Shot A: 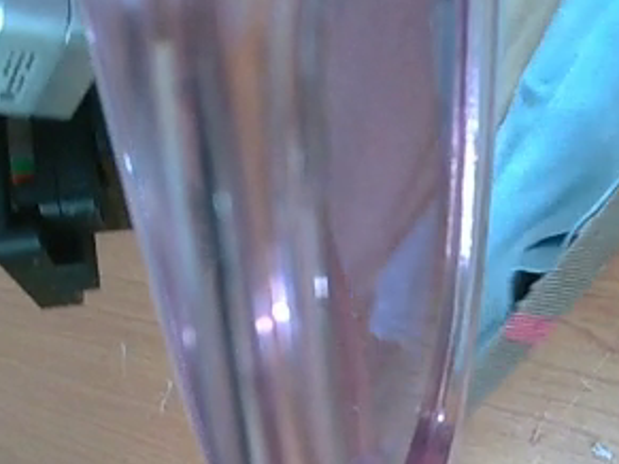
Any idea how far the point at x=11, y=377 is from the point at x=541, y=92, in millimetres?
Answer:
Roughly 357 millimetres.
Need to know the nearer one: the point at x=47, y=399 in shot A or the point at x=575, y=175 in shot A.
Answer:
The point at x=575, y=175 in shot A.
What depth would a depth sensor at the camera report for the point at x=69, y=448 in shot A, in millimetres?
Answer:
Roughly 445 millimetres.
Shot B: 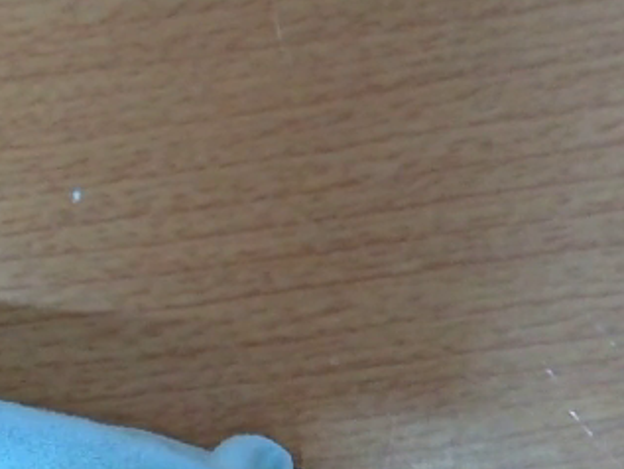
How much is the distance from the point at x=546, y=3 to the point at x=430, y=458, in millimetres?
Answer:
Roughly 54 millimetres.
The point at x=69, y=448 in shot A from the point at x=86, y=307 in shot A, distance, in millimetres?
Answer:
Roughly 94 millimetres.
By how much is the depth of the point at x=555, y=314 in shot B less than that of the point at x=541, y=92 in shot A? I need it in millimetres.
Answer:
123 millimetres.
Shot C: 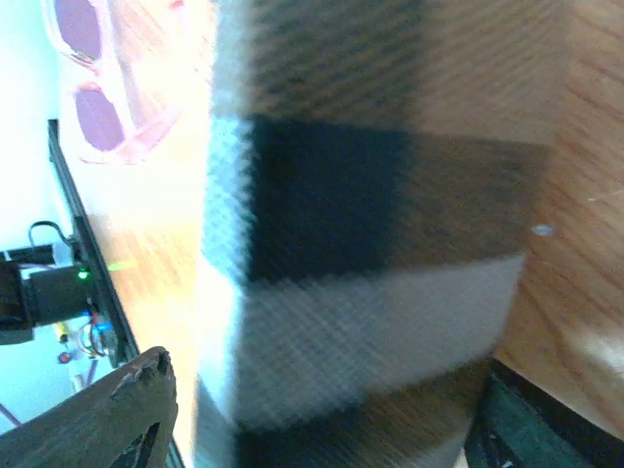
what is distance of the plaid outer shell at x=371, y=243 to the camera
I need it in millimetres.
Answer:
Roughly 60 millimetres.
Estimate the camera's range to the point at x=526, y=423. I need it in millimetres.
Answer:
Roughly 67 millimetres.
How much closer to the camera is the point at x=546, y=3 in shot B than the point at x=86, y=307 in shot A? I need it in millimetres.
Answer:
318 millimetres.
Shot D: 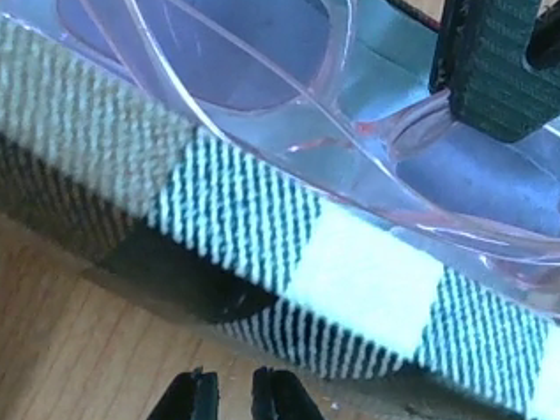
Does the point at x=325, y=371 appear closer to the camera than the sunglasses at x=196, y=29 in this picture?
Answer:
Yes.
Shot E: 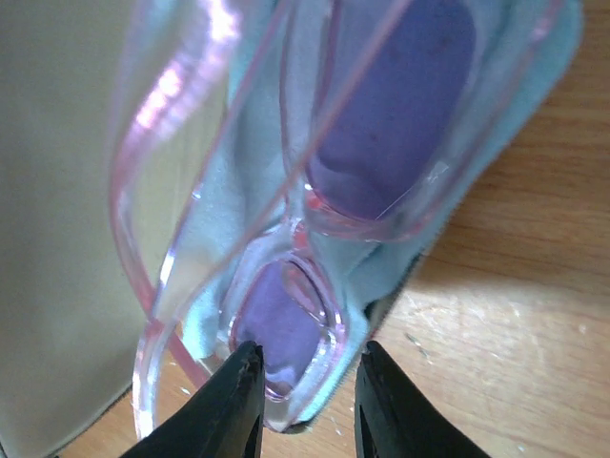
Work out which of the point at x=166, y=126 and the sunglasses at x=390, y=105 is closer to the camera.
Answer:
The sunglasses at x=390, y=105.
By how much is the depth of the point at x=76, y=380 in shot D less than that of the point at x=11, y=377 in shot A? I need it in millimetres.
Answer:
339 millimetres.
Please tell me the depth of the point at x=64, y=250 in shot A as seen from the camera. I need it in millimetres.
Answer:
Roughly 221 millimetres.
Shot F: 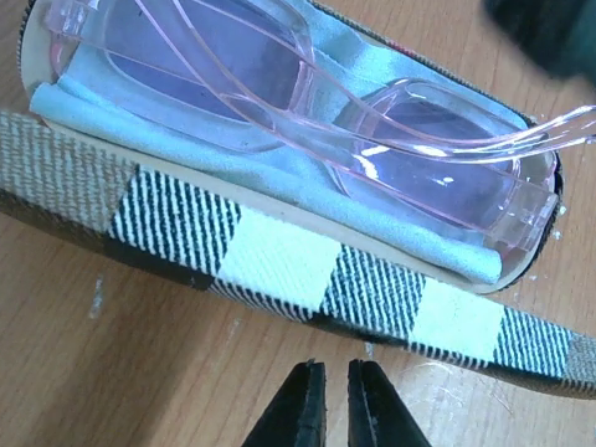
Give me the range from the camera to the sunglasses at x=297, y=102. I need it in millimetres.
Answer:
Roughly 130 millimetres.
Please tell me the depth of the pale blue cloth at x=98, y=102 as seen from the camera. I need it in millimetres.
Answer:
Roughly 122 millimetres.
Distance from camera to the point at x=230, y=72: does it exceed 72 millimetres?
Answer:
Yes.
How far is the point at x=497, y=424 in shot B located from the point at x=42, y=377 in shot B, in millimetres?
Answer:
Roughly 55 millimetres.
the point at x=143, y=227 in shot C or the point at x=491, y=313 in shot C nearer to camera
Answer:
The point at x=491, y=313 in shot C.
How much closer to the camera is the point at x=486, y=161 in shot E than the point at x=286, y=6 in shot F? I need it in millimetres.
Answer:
40 millimetres.
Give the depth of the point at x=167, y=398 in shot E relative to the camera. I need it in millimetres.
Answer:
Roughly 214 millimetres.
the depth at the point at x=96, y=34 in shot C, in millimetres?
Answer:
Roughly 308 millimetres.
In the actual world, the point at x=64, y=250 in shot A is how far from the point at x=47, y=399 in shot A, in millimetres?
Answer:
Roughly 253 millimetres.
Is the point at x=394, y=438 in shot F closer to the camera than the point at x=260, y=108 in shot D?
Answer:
Yes.
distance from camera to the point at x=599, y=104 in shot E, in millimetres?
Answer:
Roughly 69 millimetres.
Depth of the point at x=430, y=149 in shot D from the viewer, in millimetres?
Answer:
Roughly 148 millimetres.
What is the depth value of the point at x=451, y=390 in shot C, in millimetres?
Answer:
Roughly 74 millimetres.
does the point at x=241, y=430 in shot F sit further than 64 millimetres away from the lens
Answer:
Yes.
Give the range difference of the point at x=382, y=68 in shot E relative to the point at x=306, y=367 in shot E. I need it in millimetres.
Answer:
Roughly -30 millimetres.
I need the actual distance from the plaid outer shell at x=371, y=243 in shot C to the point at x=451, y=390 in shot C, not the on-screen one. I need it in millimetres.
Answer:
Roughly 37 millimetres.
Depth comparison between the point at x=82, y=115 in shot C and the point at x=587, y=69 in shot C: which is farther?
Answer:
The point at x=82, y=115 in shot C.
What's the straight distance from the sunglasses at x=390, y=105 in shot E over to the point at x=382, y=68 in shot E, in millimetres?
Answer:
Roughly 8 millimetres.
